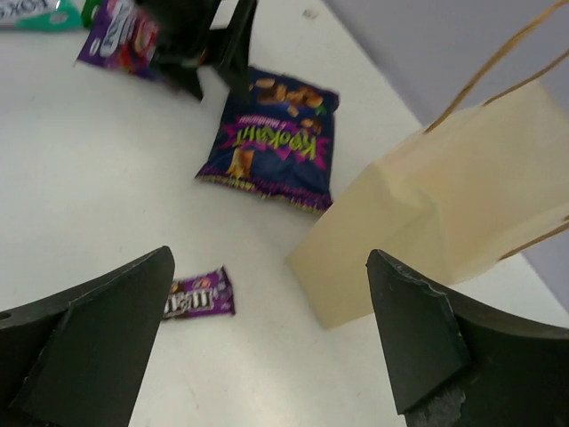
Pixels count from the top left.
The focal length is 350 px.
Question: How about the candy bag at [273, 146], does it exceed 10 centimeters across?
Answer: yes

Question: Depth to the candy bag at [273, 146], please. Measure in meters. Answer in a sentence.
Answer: The candy bag at [273, 146] lies at roughly 0.481 meters from the camera.

